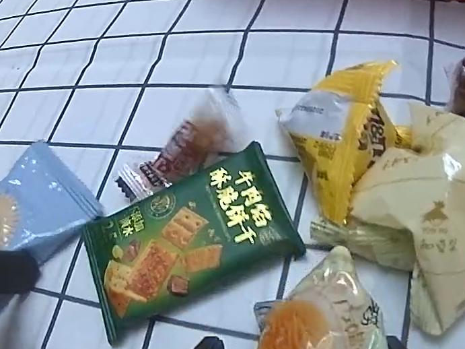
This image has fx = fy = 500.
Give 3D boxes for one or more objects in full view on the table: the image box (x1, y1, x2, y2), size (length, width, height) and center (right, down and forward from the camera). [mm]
1. yellow snack packet: [278, 61, 402, 224], [46, 42, 45], [45, -10, 183] mm
2. clear wrapped brown candy: [116, 86, 243, 202], [61, 26, 19], [-22, -9, 219] mm

